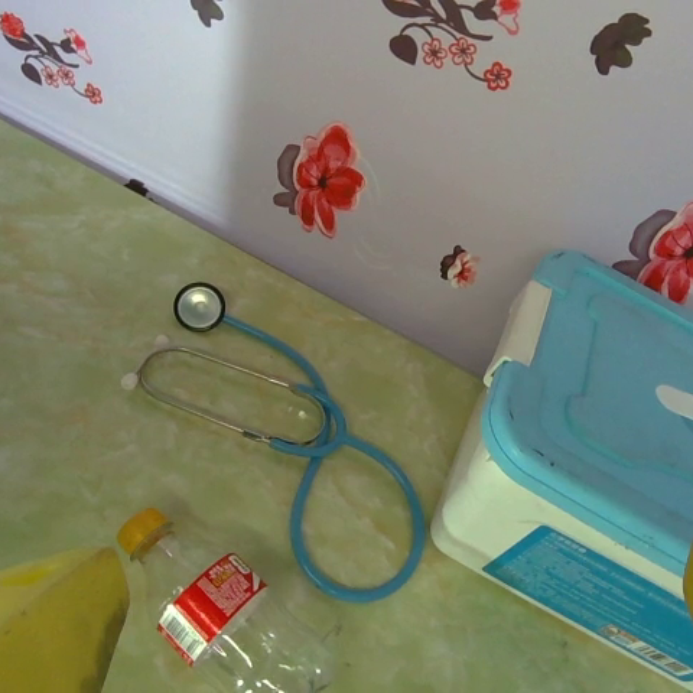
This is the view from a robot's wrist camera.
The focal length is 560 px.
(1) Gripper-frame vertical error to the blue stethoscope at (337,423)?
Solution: Move the gripper 193 mm down.
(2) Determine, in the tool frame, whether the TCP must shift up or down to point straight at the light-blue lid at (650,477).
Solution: Move the gripper down.
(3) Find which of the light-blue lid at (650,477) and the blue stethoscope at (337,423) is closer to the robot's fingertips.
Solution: It would be the light-blue lid.
